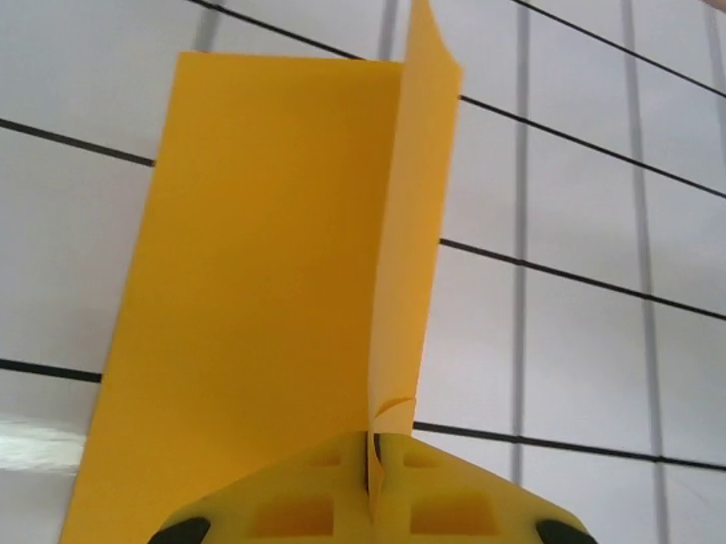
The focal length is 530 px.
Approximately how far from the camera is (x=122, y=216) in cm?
23.5

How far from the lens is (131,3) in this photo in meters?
0.265

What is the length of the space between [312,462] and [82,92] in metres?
0.234

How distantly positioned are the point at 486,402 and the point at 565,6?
30.4cm

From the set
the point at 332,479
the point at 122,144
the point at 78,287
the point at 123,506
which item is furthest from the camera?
the point at 122,144

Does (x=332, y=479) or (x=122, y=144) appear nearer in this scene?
(x=332, y=479)

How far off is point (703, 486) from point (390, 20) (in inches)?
13.43

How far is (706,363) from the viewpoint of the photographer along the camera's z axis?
0.343m

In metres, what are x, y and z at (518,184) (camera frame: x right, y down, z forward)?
(0.096, -0.054, 0.325)

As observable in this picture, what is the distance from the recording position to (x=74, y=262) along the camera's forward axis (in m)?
0.223

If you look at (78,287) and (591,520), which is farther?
(591,520)

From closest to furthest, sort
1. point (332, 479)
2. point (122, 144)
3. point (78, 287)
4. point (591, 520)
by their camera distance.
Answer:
1. point (332, 479)
2. point (78, 287)
3. point (122, 144)
4. point (591, 520)

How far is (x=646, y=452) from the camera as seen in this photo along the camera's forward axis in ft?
1.001

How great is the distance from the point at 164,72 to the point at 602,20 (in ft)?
1.087

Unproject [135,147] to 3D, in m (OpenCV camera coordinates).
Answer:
(-0.106, -0.058, 0.246)

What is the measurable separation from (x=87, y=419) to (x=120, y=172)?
10.9cm

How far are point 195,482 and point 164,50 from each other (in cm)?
20.6

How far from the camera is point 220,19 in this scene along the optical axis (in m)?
0.281

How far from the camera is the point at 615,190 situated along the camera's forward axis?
35.7 centimetres

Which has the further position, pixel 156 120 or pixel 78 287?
pixel 156 120

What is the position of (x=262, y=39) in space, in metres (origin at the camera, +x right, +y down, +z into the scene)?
(-0.055, -0.127, 0.287)

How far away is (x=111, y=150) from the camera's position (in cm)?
24.2

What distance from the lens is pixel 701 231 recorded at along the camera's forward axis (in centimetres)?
37.8
